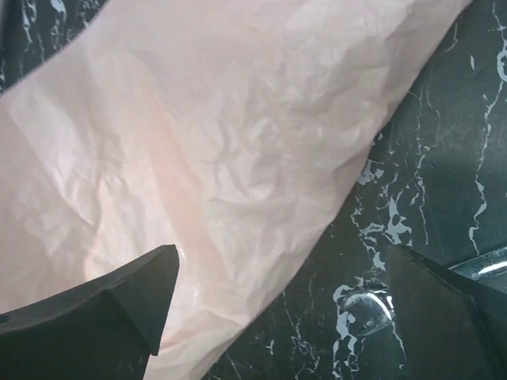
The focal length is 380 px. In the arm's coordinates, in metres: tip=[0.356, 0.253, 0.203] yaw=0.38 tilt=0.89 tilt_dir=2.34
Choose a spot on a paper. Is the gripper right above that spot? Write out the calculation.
Paper: at (182, 136)
Where the gripper would land: (375, 211)
Error right in the picture ≈ -0.129 m
Error up in the picture ≈ 0.061 m
Picture right, in the arm's axes = (cos(yaw), sin(yaw)) = (cos(0.38), sin(0.38)) = (0.929, 0.371)
Picture up, in the arm's axes = (-sin(yaw), cos(yaw)) = (-0.371, 0.929)
Move = error right * picture right + error up * picture up = -0.129 * (0.929, 0.371) + 0.061 * (-0.371, 0.929) = (-0.142, 0.009) m
New position = tip + move = (0.356, 0.253) + (-0.142, 0.009) = (0.214, 0.262) m
Length of the move = sqrt((-0.142)^2 + 0.009^2) = 0.142 m
Lined up (within 0.02 m)? 0.142 >= 0.02, so no
